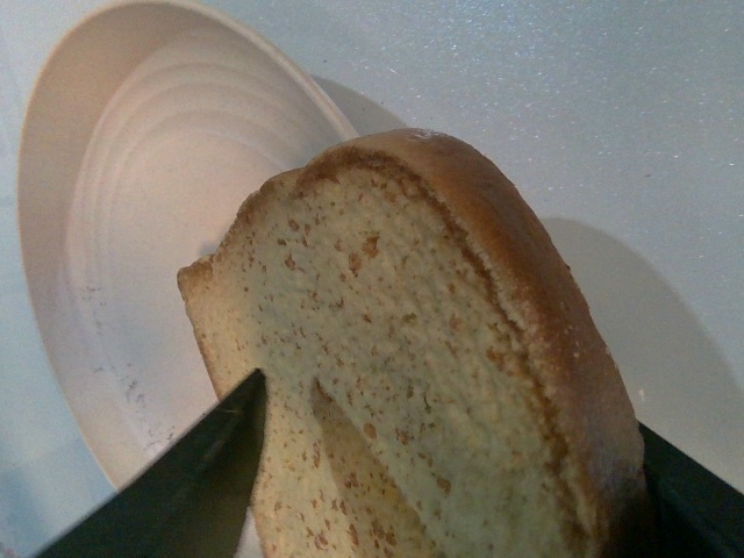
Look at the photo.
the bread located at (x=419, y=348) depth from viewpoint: 7.7 centimetres
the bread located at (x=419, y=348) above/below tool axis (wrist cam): up: 2.2 centimetres
